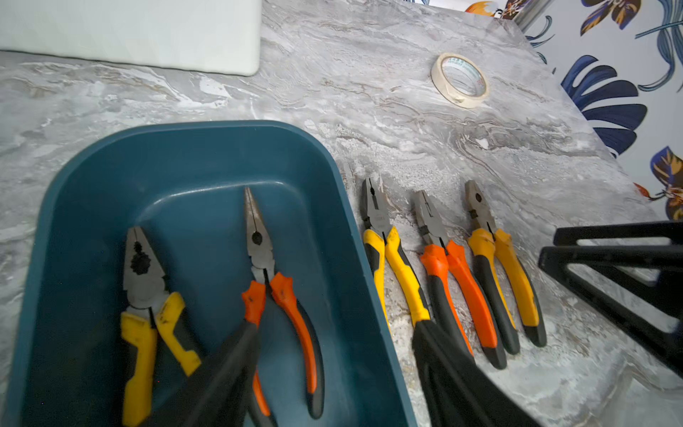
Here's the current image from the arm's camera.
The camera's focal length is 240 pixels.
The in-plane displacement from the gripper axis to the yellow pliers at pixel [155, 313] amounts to 11.6 centimetres to the left and 4.2 centimetres down.
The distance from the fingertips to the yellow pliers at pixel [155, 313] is 13.1 centimetres.
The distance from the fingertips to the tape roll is 42.2 centimetres.
